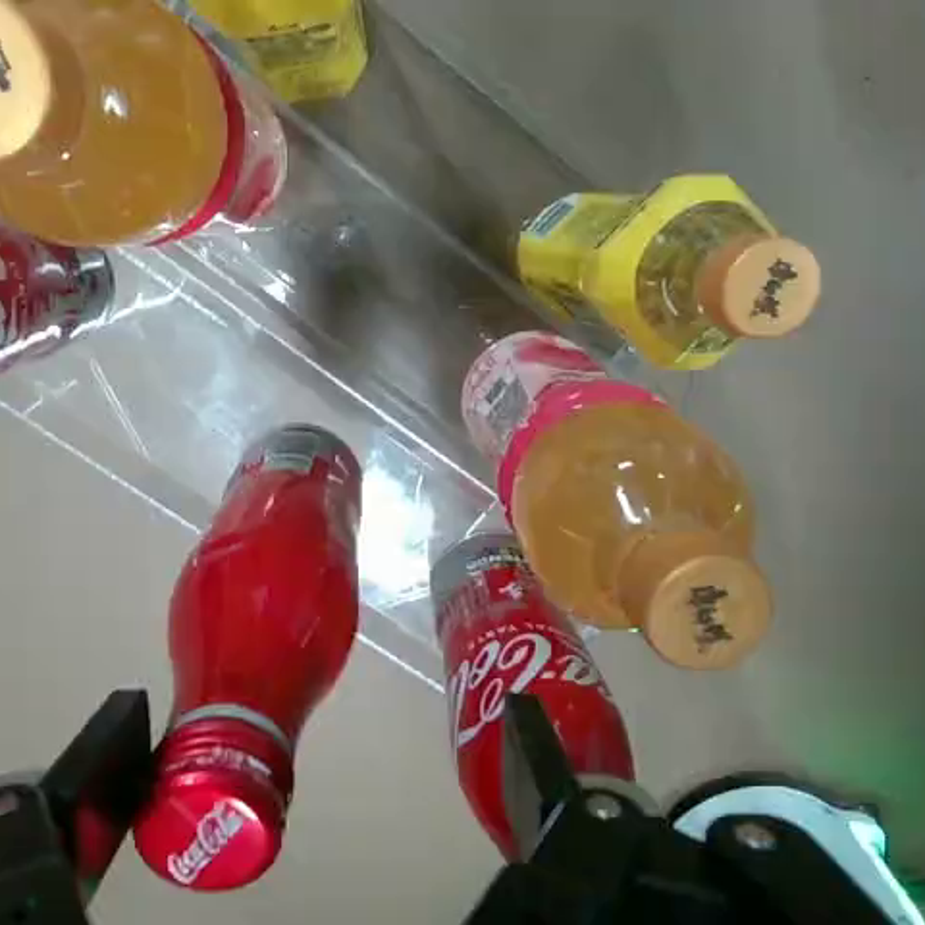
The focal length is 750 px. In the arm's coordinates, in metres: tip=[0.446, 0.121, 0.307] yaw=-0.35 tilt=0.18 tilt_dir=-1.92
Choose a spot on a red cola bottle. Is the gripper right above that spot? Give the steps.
Red cola bottle: pixel (264, 592)
Spot straight below the gripper: (336, 651)
Gap right in the picture: about -0.016 m
Gap up in the picture: about 0.015 m
Picture right, in the arm's axes = (cos(yaw), sin(yaw)) = (cos(-0.35), sin(-0.35)) = (0.939, -0.343)
Picture up, in the arm's axes = (-sin(yaw), cos(yaw)) = (0.343, 0.939)
Move = gap right * picture right + gap up * picture up = -0.016 * (0.939, -0.343) + 0.015 * (0.343, 0.939) = (-0.010, 0.020) m
New position = tip + move = (0.446, 0.121) + (-0.010, 0.020) = (0.436, 0.141) m
Length of the move = sqrt((-0.010)^2 + 0.020^2) = 0.022 m
Lined up (within 0.02 m)? 0.022 >= 0.02, so no
